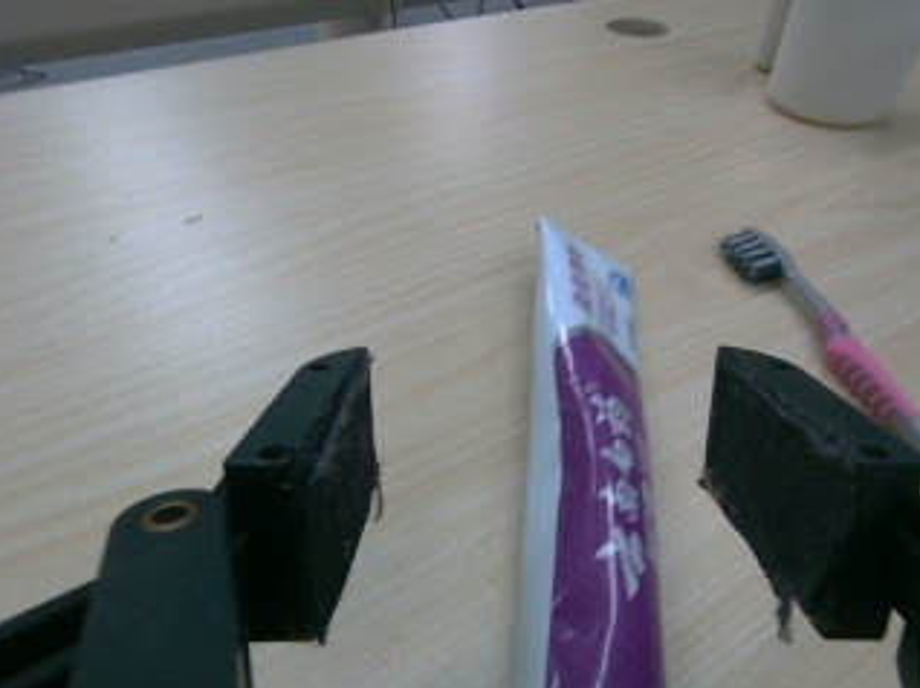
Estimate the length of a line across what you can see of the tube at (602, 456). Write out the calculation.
Physical span: about 3.3 cm
Endpoints: (527, 456), (649, 456)
Apparent span = 649 - 527 = 122 px
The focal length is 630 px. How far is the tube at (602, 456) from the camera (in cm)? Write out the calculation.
Depth = focal length * physical span / apparent span = 630 * 3.3 / 122 = 17.0 cm
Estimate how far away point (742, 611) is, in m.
0.16
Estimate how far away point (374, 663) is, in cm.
14.7
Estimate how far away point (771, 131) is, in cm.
38.6
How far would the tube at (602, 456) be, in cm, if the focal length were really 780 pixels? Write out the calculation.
Depth = focal length * physical span / apparent span = 780 * 3.3 / 122 = 21.1 cm
